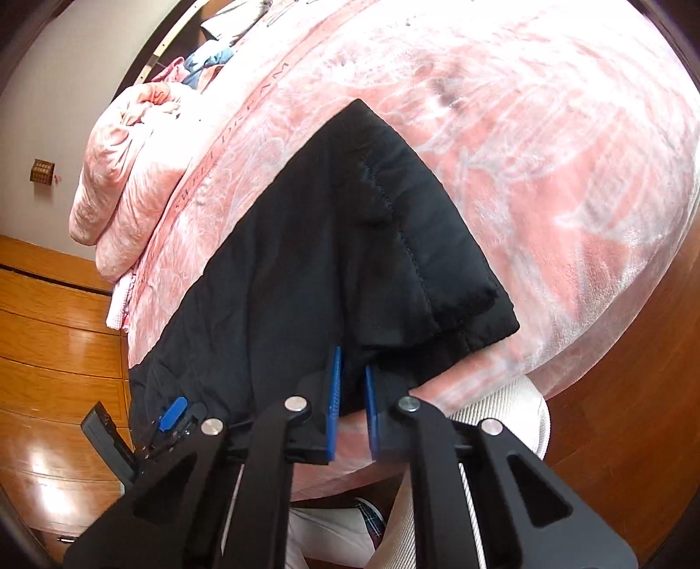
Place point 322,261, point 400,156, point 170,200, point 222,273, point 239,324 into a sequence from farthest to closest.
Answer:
point 170,200
point 222,273
point 239,324
point 322,261
point 400,156

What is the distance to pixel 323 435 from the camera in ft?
0.236

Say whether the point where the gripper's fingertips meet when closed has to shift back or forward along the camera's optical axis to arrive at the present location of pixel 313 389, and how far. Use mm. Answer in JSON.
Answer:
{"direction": "back", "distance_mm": 35}

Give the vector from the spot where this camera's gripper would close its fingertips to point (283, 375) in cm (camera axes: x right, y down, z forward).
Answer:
(-4.6, 2.1, 3.7)

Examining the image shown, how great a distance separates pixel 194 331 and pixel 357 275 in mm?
232

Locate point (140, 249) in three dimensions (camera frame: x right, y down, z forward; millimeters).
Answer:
(-703, -126, 686)

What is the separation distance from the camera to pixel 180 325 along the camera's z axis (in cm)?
29.3

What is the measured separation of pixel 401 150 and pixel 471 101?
7.8 centimetres

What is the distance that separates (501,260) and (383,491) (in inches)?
30.99

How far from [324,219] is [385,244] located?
0.055 metres

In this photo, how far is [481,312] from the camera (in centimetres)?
10.4

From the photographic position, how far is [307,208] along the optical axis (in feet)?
0.589

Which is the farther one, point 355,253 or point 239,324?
point 239,324

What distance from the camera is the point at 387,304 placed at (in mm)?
118

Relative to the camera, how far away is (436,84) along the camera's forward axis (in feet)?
0.538

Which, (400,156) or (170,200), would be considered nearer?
(400,156)

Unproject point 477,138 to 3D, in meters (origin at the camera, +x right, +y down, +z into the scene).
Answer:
(0.079, -0.093, 0.137)

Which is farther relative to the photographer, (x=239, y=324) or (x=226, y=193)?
(x=226, y=193)

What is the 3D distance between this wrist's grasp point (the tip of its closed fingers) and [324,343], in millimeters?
27

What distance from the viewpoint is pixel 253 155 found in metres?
0.320

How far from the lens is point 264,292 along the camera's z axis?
0.192 meters

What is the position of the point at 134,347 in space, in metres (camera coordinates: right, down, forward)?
(-0.707, 0.195, 0.645)

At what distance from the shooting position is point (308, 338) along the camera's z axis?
15.8 centimetres

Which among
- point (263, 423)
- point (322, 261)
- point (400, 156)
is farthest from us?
point (322, 261)

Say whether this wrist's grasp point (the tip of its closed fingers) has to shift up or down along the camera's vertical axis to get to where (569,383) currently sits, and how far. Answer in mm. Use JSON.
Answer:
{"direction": "down", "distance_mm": 68}

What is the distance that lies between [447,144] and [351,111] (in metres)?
0.078

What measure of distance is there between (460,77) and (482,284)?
0.174 m
